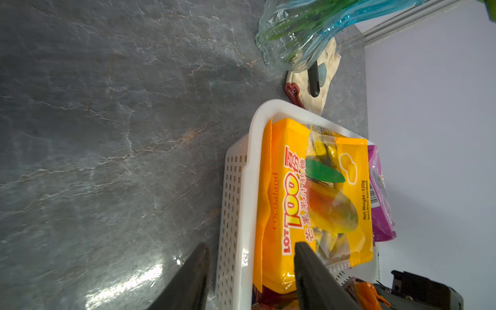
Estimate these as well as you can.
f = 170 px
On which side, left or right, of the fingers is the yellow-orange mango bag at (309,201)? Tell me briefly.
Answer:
Confirmed: right.
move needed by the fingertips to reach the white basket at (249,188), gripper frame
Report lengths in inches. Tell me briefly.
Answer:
0 inches left, 0 inches up and 2 inches forward, gripper frame.
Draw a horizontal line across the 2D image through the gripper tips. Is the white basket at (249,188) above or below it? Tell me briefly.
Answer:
In the 2D image, the white basket at (249,188) is above the gripper tips.
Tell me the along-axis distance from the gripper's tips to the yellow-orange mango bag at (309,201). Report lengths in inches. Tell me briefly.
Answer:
2 inches.
